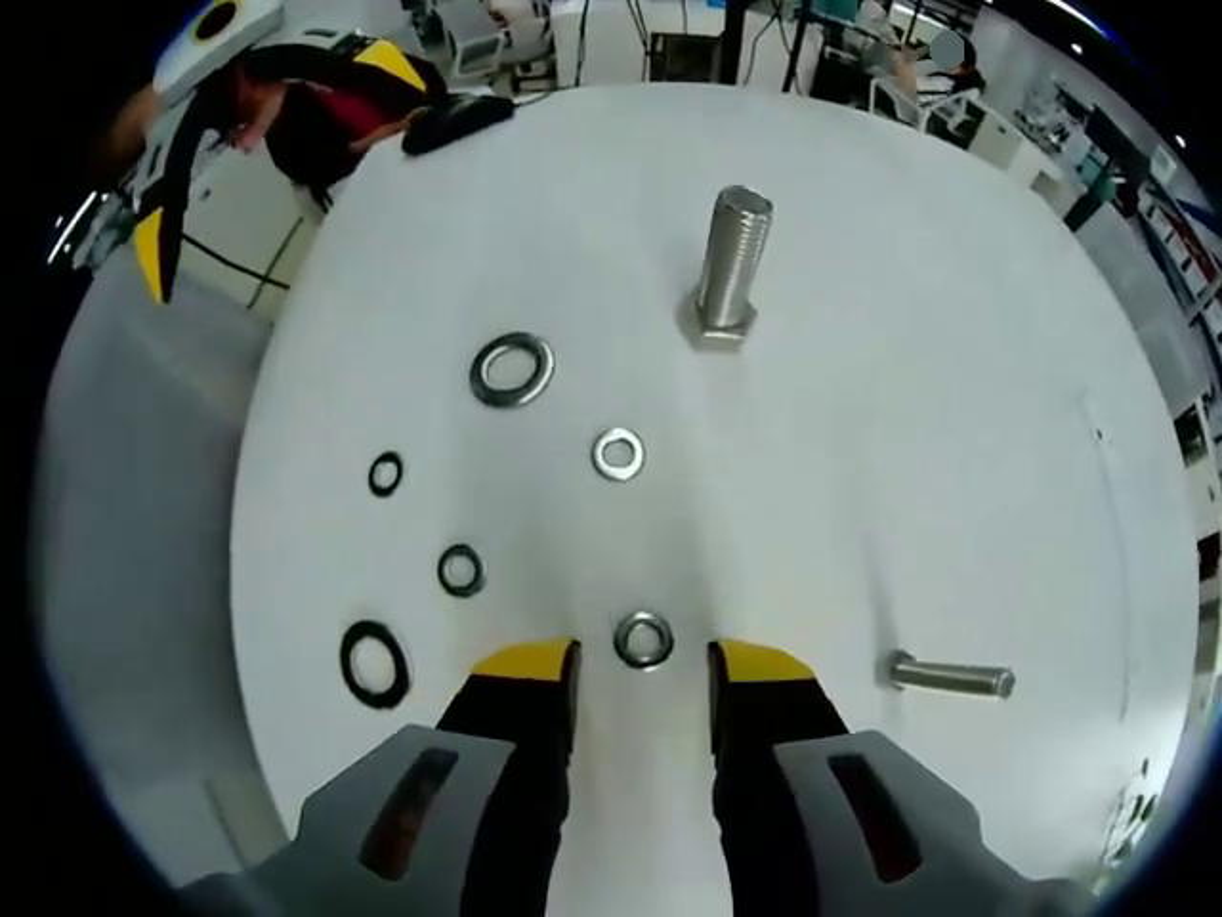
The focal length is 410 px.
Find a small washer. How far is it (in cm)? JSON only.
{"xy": [644, 639], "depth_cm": 12.2}
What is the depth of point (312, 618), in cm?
12.2
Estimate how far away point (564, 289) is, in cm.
17.3
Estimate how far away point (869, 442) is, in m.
0.14
